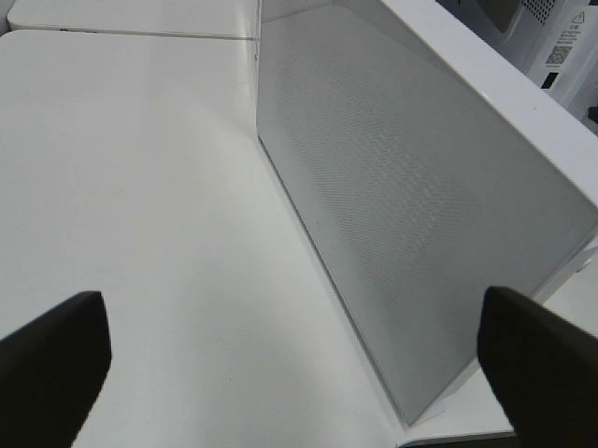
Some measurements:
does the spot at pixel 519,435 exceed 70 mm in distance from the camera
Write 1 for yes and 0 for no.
1
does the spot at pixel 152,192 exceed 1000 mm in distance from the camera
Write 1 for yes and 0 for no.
0
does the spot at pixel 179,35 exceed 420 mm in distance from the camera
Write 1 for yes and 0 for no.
1
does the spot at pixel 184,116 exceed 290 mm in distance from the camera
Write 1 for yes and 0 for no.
1
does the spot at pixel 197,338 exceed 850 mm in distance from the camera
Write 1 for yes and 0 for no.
0
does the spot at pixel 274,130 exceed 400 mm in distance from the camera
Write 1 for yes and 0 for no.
1
